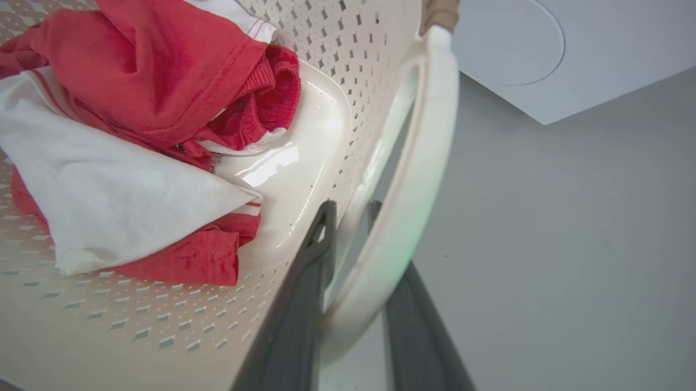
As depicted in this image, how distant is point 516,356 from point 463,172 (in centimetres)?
22.9

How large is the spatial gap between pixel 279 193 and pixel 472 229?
0.755ft

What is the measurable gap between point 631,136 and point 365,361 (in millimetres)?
436

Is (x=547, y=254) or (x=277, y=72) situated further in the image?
(x=547, y=254)

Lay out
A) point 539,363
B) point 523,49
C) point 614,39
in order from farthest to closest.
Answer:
point 539,363, point 523,49, point 614,39

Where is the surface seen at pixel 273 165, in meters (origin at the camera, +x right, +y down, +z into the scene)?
(-0.069, -0.027, 0.256)

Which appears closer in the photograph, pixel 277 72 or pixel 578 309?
pixel 277 72

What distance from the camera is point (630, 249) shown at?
0.318 m

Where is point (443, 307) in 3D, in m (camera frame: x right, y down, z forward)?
(0.115, 0.135, 0.311)

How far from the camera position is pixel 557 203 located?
323mm

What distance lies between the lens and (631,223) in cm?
32.1

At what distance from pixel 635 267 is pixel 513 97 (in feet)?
0.875

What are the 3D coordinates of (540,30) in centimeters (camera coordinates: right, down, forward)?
(16.6, -13.9, 21.9)

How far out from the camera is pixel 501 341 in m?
0.310

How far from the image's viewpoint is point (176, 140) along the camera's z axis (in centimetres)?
21.4

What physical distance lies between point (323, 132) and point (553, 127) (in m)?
0.294

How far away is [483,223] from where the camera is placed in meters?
0.321

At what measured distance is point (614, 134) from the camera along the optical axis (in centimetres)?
32.9

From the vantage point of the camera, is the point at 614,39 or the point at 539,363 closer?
the point at 614,39

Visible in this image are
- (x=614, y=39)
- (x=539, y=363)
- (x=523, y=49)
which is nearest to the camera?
(x=614, y=39)

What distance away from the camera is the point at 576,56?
21.9 cm

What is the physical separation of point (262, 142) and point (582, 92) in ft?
1.010

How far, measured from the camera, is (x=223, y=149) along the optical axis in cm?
24.1
